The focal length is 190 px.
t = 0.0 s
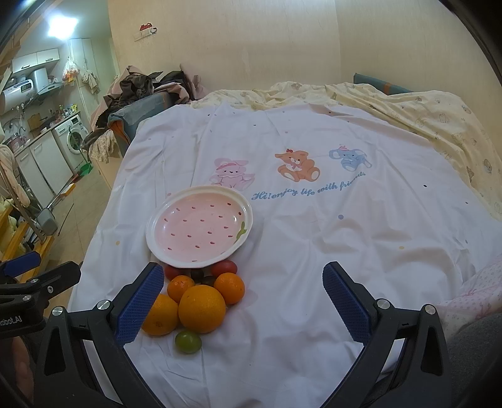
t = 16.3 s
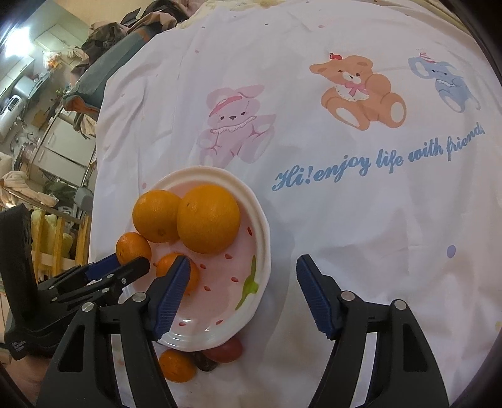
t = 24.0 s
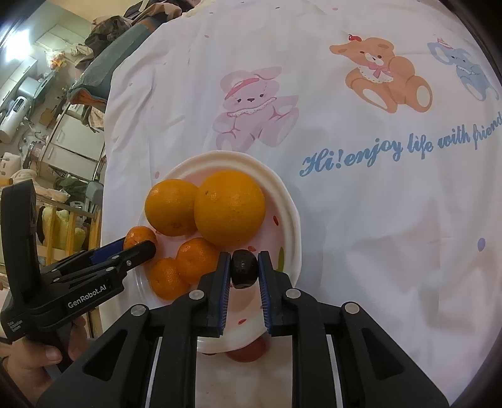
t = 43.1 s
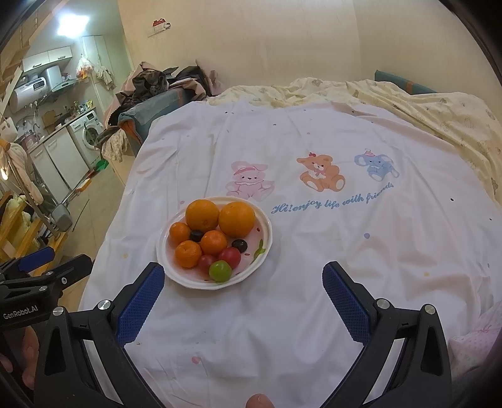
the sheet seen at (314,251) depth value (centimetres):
27.5
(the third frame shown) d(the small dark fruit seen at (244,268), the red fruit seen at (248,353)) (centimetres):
8.5
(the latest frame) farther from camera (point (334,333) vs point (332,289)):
point (334,333)
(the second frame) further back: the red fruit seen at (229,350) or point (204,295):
point (204,295)
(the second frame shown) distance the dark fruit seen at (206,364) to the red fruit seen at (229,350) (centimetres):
3.9
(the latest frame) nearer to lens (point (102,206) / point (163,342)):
point (163,342)
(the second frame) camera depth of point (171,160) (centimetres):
25.1
